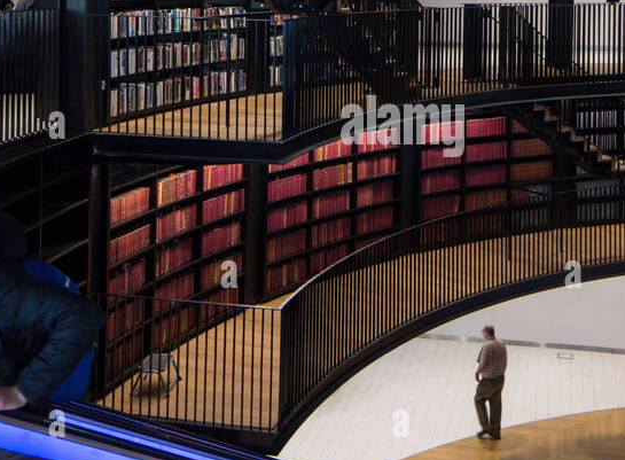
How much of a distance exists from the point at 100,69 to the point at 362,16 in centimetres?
210

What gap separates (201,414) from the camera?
317 inches

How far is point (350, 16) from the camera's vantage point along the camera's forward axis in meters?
9.64

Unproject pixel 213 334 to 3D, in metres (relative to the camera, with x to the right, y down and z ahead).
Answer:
(-0.73, 0.78, 9.62)

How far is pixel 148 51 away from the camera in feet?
34.3

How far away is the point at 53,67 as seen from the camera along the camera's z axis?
29.5 ft

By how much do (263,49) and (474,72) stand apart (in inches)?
92.7

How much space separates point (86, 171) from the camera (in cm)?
932

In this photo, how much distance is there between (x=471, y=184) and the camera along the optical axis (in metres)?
15.1

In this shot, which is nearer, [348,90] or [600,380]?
[348,90]

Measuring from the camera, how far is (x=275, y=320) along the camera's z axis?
10.2m

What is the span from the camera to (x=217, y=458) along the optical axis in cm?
337

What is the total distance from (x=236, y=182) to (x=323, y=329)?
10.4 feet

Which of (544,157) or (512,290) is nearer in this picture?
(512,290)

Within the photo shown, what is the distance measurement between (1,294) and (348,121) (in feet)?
22.7

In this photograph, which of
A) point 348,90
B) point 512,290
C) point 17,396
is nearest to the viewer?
point 17,396

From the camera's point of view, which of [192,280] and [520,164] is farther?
[520,164]

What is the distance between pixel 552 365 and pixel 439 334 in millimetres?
1645

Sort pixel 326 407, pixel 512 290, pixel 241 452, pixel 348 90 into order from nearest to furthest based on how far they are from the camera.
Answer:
pixel 241 452 → pixel 348 90 → pixel 512 290 → pixel 326 407

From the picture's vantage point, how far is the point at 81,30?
30.0 feet

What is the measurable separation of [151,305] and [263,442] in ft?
9.31

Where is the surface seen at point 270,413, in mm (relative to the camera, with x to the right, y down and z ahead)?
(-257, 1133, 7956)

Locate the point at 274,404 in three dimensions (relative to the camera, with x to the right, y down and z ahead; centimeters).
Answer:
(-23, 110, 810)
